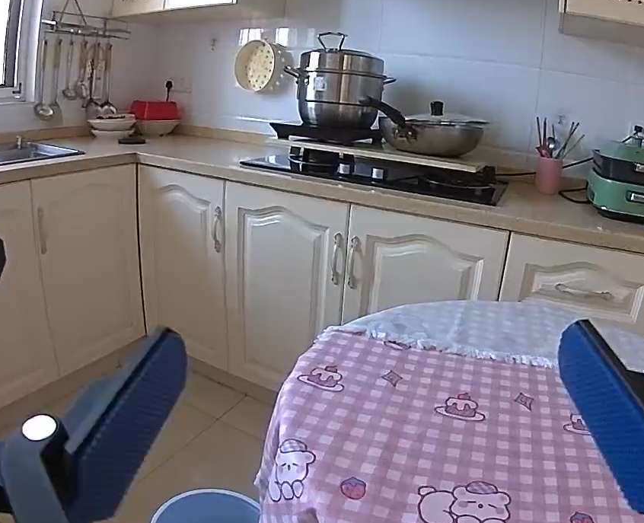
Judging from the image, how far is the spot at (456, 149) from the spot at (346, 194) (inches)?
roughly 13.6 inches
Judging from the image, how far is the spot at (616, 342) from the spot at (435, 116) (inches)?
roughly 32.8 inches
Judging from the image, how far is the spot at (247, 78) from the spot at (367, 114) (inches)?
roughly 27.2 inches
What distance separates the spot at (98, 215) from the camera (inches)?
roughly 55.1 inches
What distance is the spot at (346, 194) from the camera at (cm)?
roughly 116.7 centimeters
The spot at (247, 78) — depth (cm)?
roughly 183.1 centimeters
